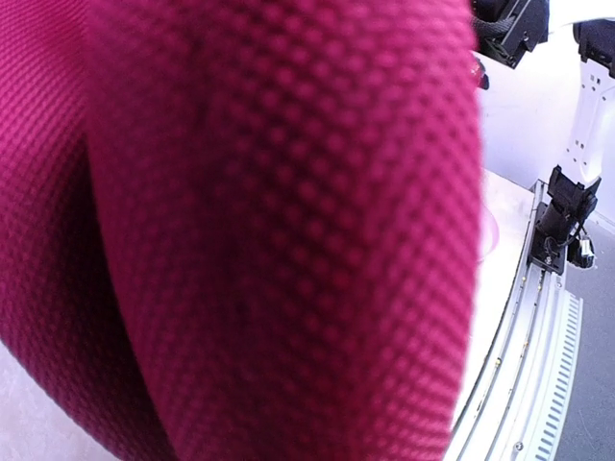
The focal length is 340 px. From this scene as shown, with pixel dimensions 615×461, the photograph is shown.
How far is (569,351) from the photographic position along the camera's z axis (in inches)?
13.42

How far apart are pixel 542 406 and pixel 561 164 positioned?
0.37m

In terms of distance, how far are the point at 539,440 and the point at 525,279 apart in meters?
0.25

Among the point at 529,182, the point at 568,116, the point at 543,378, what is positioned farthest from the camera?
the point at 529,182

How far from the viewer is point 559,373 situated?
31.9 cm

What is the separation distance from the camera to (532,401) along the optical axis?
0.30m

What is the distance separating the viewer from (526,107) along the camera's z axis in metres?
0.61

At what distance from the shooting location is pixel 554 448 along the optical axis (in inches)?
9.78

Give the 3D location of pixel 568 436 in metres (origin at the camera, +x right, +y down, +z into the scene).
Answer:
(0.297, 0.235, 0.256)

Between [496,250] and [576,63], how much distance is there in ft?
1.48

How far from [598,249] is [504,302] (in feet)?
1.05

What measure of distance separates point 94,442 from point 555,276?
2.154 feet

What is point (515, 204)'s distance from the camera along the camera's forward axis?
0.59 meters

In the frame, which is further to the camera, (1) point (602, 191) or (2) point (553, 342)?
(1) point (602, 191)

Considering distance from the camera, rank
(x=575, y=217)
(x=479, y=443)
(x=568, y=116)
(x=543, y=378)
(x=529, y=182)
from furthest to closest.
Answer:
(x=529, y=182), (x=568, y=116), (x=575, y=217), (x=543, y=378), (x=479, y=443)

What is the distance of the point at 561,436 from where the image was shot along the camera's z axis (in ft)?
0.85

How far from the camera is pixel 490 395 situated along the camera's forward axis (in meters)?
0.31

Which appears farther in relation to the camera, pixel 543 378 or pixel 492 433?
pixel 543 378

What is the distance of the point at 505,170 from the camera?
0.72 metres

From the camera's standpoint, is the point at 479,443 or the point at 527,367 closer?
the point at 479,443

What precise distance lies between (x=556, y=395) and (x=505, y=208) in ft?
1.22

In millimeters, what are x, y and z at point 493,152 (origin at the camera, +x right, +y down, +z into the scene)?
(442, -189, 714)

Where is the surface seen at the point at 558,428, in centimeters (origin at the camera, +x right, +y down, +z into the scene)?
(28.5, 22.5, 26.5)
